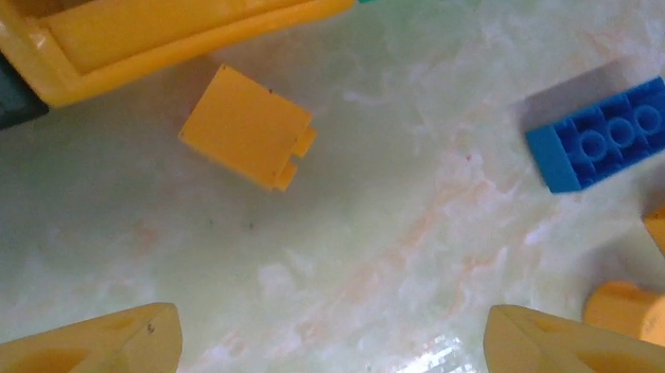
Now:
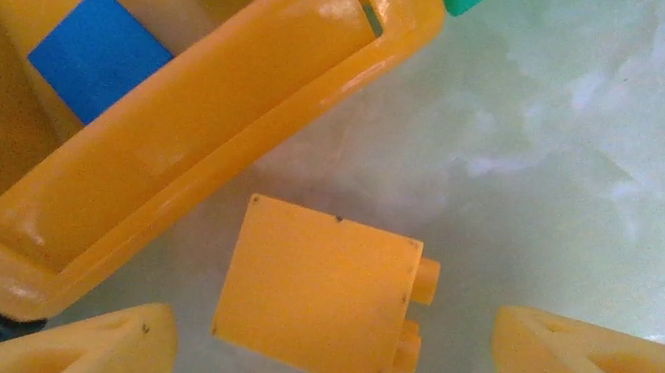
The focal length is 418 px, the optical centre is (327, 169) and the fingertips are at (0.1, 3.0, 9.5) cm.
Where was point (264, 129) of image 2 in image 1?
[232, 31]
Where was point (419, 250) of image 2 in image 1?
[309, 118]
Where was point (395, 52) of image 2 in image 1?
[323, 10]
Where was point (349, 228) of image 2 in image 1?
[274, 98]
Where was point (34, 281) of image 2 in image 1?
[68, 75]
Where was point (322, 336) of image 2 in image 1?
[246, 148]
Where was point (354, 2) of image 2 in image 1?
out of view
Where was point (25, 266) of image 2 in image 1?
[68, 64]
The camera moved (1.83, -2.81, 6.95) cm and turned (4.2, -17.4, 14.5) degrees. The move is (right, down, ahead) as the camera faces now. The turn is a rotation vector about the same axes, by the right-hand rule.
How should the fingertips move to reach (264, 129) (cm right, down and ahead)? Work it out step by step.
Match in image 1: (232, 31)
Lens distortion: small
With the camera's turn undone = (232, 31) rotated by (-4.2, 17.4, -14.5) degrees = (334, 79)
Shift in x = 334 - 264 = 70 px
Pixels from centre = 334 - 327 = 7 px
Depth = (focal length · move right - pixels from centre · move ahead) / shift = (418 · 1.83 - 7 · 6.95) / 70 = (764.94 - 48.65) / 70 = 716.29 / 70 = 10.2 cm
Right of the camera = (x - centre x) · depth / focal length = (264 - 327) · 10.2 / 418 = -1.5 cm
Down from the camera = (y - centre y) · depth / focal length = (129 - 169) · 10.2 / 418 = -1.0 cm
Offset = (right, down, depth) - fingertips = (-1.5, -1.0, 10.2) - (0.1, 3.0, 9.5) = (-1.6, -4.0, 0.7) cm
If I closed now, would that point be between the fingertips? no
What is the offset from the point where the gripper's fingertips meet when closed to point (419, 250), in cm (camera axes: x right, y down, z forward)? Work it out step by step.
Match in image 1: (309, 118)
Lens distortion: small
With the camera's turn undone = (309, 118) rotated by (-4.2, 17.4, -14.5) degrees = (428, 138)
Shift in y = 138 - 250 = -112 px
Pixels from centre = 138 - 169 = -31 px
Depth = (focal length · move down - pixels from centre · move ahead) / shift = (418 · (-2.81) - (-31) · 6.95) / (-112) = (-1174.58 - (-215.45)) / (-112) = -959.13 / (-112) = 8.6 cm
Right of the camera = (x - centre x) · depth / focal length = (419 - 327) · 8.6 / 418 = 1.9 cm
Down from the camera = (y - centre y) · depth / focal length = (250 - 169) · 8.6 / 418 = 1.7 cm
Offset = (right, down, depth) - fingertips = (1.9, 1.7, 8.6) - (0.1, 3.0, 9.5) = (1.8, -1.3, -0.9) cm
If I closed now, would that point be between the fingertips? maybe
